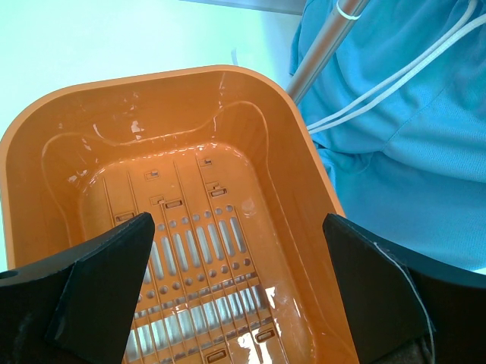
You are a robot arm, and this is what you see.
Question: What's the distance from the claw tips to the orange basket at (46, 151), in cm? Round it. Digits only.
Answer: 24

